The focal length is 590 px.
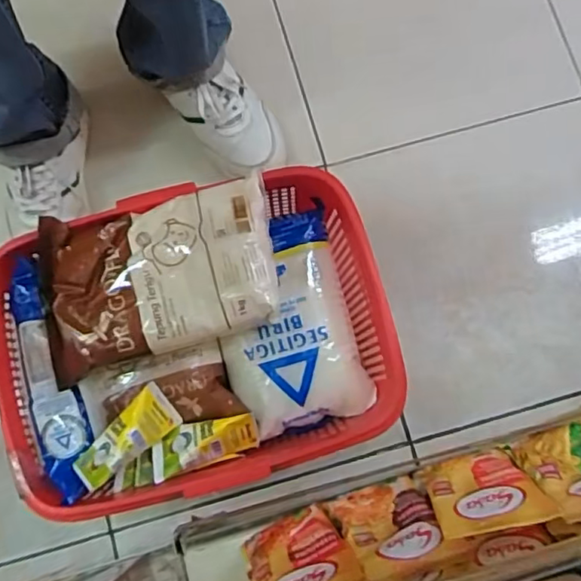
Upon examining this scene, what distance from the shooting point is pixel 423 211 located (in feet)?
2.721

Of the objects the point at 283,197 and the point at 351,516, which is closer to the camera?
the point at 351,516

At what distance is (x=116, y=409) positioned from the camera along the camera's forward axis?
1.897 ft

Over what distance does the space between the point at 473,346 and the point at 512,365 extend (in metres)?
0.053

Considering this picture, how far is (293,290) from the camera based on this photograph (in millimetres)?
602

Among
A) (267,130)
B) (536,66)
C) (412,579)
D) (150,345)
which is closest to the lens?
(412,579)

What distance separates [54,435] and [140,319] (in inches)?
5.68

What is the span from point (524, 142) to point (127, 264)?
61.9 cm

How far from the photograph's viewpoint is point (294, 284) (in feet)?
1.983

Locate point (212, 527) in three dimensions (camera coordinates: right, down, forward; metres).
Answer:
(-0.084, 0.253, 0.626)

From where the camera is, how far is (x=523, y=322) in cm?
77.1

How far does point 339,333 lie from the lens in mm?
608

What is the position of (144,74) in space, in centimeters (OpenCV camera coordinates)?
(-18.5, -27.2, 73.9)

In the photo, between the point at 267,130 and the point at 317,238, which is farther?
the point at 267,130

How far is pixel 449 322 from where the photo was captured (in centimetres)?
77.9

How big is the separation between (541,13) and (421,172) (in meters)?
0.315

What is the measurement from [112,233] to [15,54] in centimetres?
21.8

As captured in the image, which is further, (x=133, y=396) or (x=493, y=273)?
(x=493, y=273)

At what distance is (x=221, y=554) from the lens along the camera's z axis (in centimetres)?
60.6

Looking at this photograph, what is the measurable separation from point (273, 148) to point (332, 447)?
39.5 centimetres

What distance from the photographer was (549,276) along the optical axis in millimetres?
784

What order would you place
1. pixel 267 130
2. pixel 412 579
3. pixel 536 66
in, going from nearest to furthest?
pixel 412 579
pixel 267 130
pixel 536 66

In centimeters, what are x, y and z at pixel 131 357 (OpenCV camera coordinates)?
(-15.7, 6.6, 57.7)
